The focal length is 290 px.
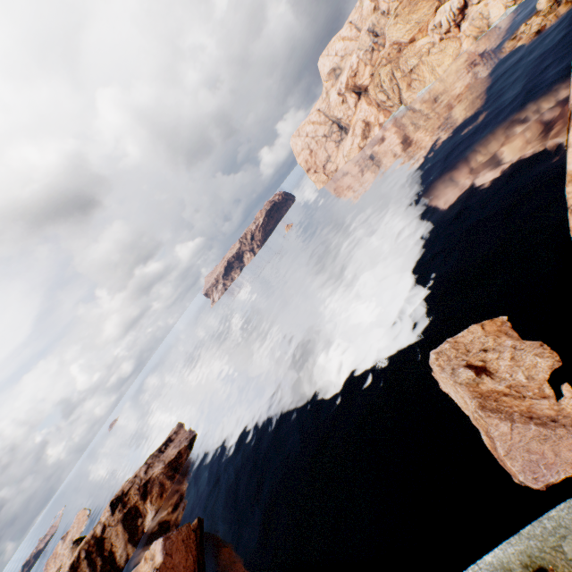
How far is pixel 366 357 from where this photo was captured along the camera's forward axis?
4044cm

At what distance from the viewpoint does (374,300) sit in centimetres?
4731

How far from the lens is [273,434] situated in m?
47.5

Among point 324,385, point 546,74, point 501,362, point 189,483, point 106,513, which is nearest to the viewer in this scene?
point 501,362

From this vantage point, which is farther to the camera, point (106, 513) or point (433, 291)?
point (106, 513)

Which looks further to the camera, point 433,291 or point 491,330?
point 433,291

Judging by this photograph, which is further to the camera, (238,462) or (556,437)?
(238,462)

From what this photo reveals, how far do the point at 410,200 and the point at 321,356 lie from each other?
120 feet

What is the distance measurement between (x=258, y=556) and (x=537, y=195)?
54146 mm

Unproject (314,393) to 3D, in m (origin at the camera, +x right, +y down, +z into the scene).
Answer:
(4.45, 17.02, 45.19)

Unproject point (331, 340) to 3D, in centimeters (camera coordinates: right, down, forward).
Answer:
(800, 974, 5069)

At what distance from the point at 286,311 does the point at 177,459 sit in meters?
45.6

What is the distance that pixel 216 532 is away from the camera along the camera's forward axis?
143ft

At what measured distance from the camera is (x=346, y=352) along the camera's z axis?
45000mm

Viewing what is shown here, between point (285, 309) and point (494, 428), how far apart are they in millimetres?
60567

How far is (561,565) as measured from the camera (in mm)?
15773

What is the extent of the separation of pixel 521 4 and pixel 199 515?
141782 mm

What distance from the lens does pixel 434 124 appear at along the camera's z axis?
74125 mm

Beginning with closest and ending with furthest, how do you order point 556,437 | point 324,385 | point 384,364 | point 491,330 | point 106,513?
point 556,437, point 491,330, point 384,364, point 324,385, point 106,513

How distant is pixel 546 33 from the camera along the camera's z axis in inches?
2194

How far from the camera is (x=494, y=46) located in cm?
7381

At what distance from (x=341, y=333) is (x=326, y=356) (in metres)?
4.63

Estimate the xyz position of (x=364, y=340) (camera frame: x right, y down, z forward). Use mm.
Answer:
(11792, 8288, 43125)
